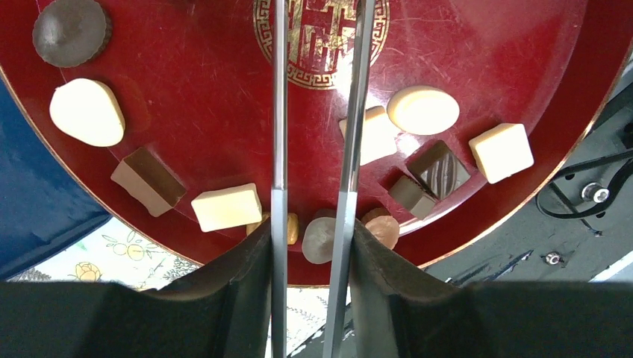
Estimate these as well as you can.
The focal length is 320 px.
the tweezers at (279, 112) camera distance (centimeters)	12
the point at (557, 195) z distance from camera (centimeters)	21
the point at (446, 120) depth (from camera) (centimeters)	18
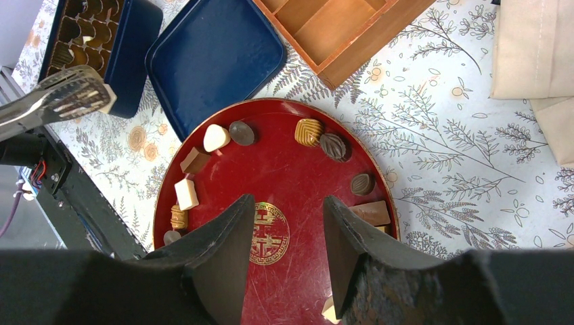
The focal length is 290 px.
the blue box at (132, 47) camera distance (centimeters)	42
the glossy red plate at (284, 169) z distance from camera (centimeters)	33
the point at (409, 154) depth (from camera) (centimeters)	28
